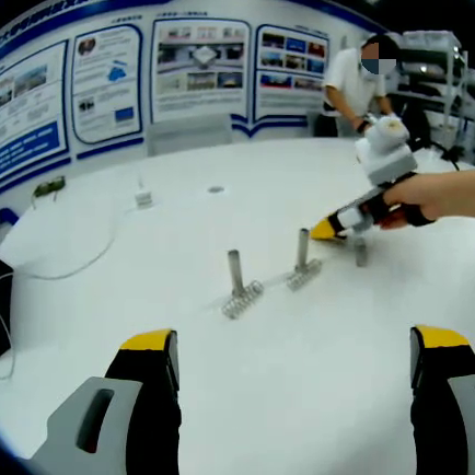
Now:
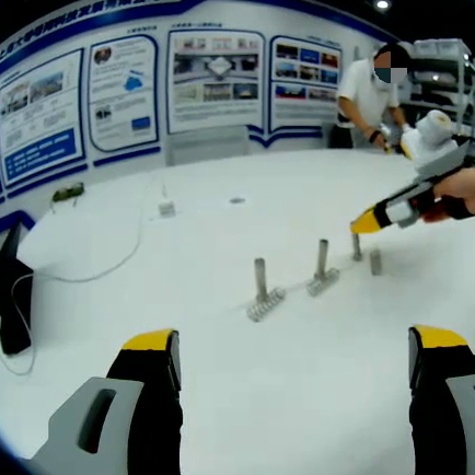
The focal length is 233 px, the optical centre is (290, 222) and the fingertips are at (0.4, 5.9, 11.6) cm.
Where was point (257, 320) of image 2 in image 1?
[234, 317]
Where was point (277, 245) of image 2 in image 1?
[255, 237]
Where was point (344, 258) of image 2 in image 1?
[326, 249]
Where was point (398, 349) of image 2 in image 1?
[387, 348]
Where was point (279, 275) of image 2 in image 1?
[257, 267]
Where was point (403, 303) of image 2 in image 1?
[389, 298]
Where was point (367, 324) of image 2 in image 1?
[351, 321]
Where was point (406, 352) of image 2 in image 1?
[407, 352]
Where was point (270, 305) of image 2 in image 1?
[247, 300]
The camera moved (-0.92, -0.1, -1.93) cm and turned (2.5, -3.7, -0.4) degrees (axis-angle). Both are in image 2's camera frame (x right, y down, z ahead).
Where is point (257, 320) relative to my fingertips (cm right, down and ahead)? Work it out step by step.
Same point in image 1: (234, 317)
Lens distortion: too large to triangulate
Estimated depth ≈ 24.1 cm
Right of the camera ≈ -3.6 cm
Down from the camera ≈ 10.9 cm
Offset = (right, down, depth) - fingertips = (-3.6, 10.9, 24.1) - (0.4, 5.9, 11.6) = (-4.0, 5.0, 12.5) cm
Between the fingers? no
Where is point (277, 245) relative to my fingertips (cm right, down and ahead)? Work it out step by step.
Same point in image 1: (255, 237)
Lens distortion: small
With the camera's turn undone = (255, 237) rotated by (-2.5, 3.7, 0.4) degrees = (270, 247)
Shift in x = 270 - 277 = -7 px, too small to triangulate
Estimated depth ≈ 38.2 cm
Right of the camera = (x - centre x) × depth / focal length = (277 - 290) × 38.2 / 233 = -2.1 cm
Down from the camera = (y - centre y) × depth / focal length = (245 - 222) × 38.2 / 233 = 3.8 cm
Offset = (right, down, depth) - fingertips = (-2.1, 3.8, 38.2) - (0.4, 5.9, 11.6) = (-2.5, -2.1, 26.6) cm
Between the fingers? no
